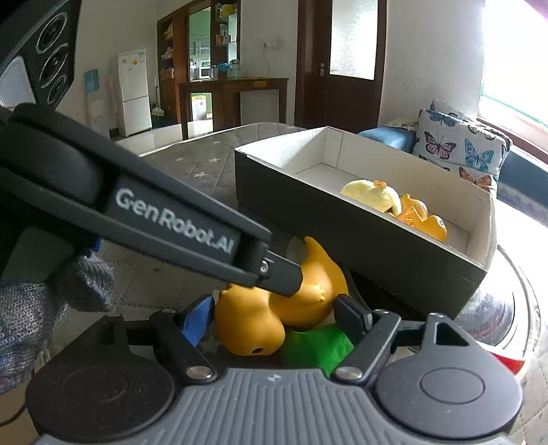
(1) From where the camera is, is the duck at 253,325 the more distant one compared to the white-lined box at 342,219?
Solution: No.
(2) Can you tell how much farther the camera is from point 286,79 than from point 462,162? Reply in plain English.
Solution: 101.1 cm more distance.
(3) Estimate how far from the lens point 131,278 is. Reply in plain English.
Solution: About 21.3 cm from the camera.
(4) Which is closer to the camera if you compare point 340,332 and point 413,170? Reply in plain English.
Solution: It's point 340,332.
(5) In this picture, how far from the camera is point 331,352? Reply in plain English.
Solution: Roughly 13.4 cm.
